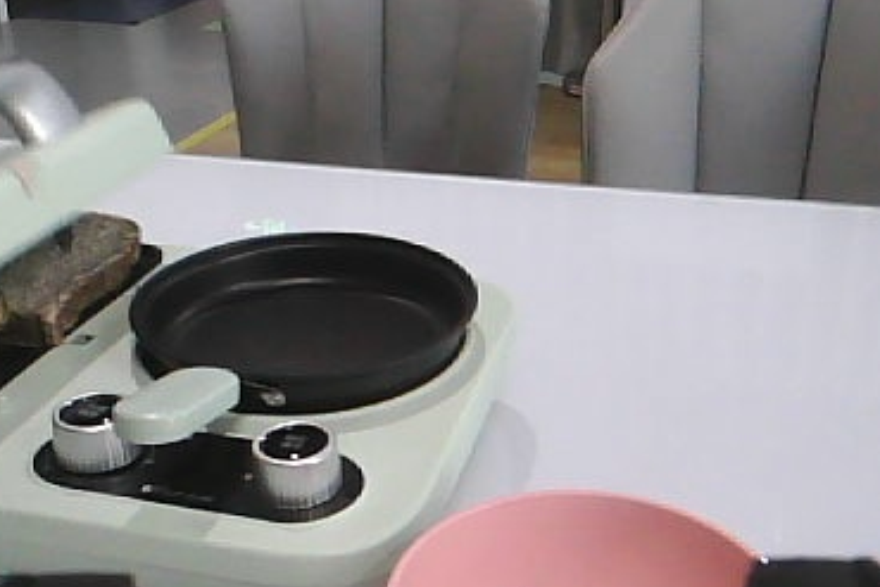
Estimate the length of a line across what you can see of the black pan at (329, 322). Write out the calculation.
Actual size ≈ 15.5 cm
Edge pixels: (132, 323), (467, 323)
Size in pixels = 467 − 132 = 335 px
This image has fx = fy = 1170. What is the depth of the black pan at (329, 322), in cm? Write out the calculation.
Distance from the camera = focal length × actual size ÷ size in pixels = 1170 × 15.5 ÷ 335 = 54.1 cm
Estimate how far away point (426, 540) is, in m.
0.41
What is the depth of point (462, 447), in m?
0.49
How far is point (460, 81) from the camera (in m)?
1.81
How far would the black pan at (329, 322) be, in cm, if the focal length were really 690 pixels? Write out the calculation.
Distance from the camera = focal length × actual size ÷ size in pixels = 690 × 15.5 ÷ 335 = 31.9 cm
